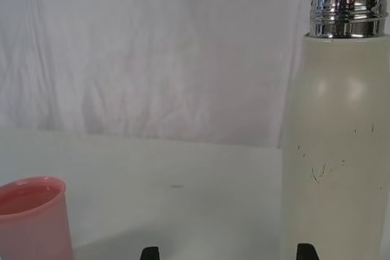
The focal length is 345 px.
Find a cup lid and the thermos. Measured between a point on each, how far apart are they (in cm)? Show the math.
Cup lid: at (350, 16), depth ~ 18.5 cm
Thermos: at (337, 158), depth ~ 19.7 cm
Gap across the image ~ 7.8 cm
Depth gap = 19.7 - 18.5 = 1.2 cm
Straight-line distance = sqrt(gap across the image**2 + depth gap**2) = sqrt(7.8**2 + 1.2**2) = 7.9 cm
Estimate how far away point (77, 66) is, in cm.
72.4
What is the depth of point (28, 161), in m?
0.571
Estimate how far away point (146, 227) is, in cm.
37.7
